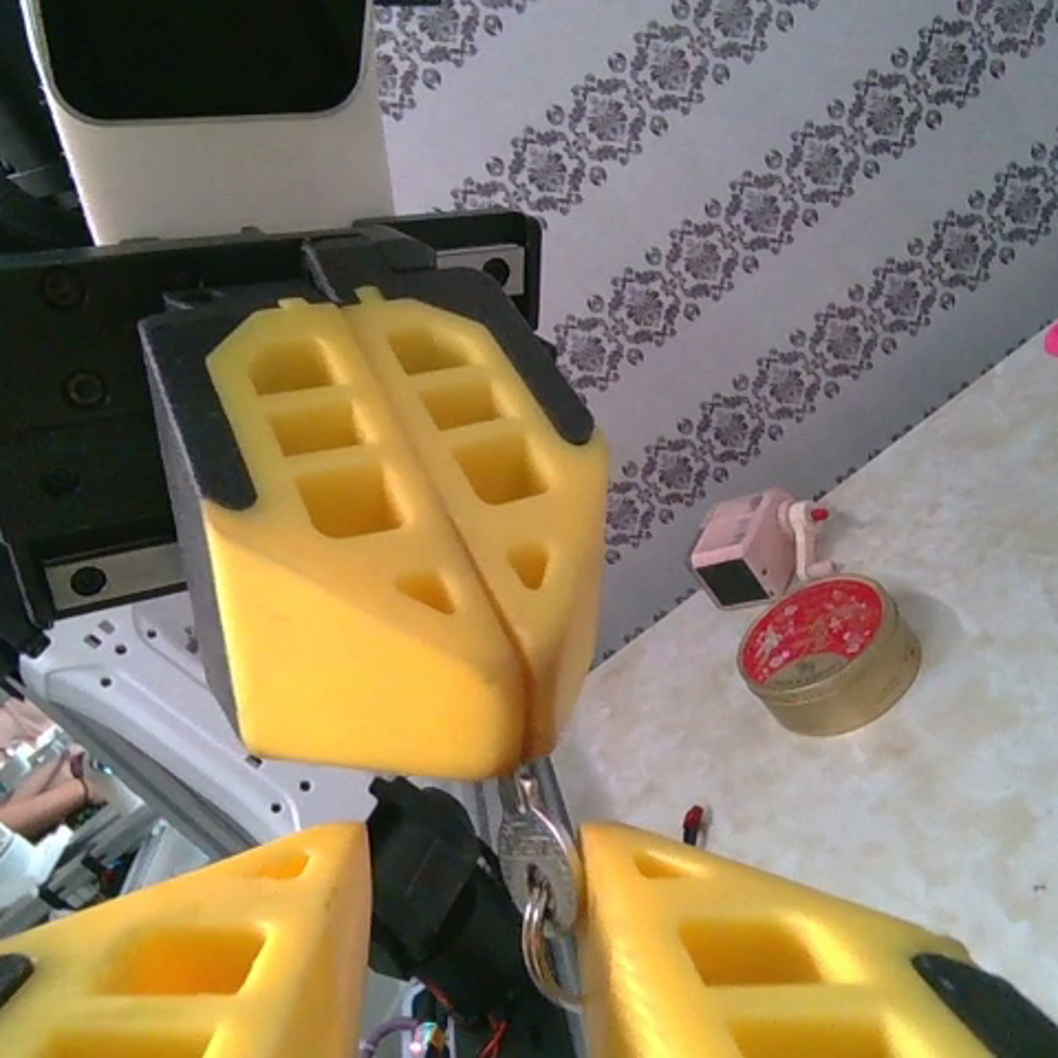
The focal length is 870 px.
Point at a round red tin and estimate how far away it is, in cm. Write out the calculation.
Pixel: (832, 655)
Endpoints: (765, 704), (898, 610)
Size in pixels = √((898 - 765)² + (704 - 610)²) = 163 px
True size ≈ 9.3 cm
Depth = focal length · true size / size in pixels = 870 · 9.3 / 163 = 49.6 cm
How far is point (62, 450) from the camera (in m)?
0.137
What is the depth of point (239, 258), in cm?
13.1
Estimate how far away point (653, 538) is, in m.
0.780
